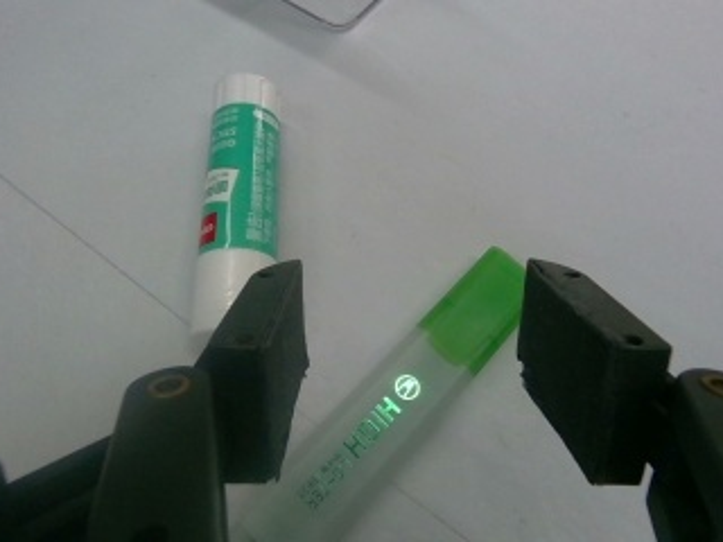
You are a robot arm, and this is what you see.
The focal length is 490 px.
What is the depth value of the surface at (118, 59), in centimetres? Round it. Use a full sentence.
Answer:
Relative to the camera, the surface at (118, 59) sits at a depth of 21cm.
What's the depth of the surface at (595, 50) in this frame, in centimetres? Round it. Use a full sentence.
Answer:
From where the picture was taken, the surface at (595, 50) is about 22cm away.
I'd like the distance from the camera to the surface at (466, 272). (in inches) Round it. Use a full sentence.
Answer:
The surface at (466, 272) sits 7in from the camera.
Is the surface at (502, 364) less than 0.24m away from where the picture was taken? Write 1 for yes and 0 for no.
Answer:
1
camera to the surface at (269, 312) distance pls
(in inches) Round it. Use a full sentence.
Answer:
The range from the camera to the surface at (269, 312) is 3in.
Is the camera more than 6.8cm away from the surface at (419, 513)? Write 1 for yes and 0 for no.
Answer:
1
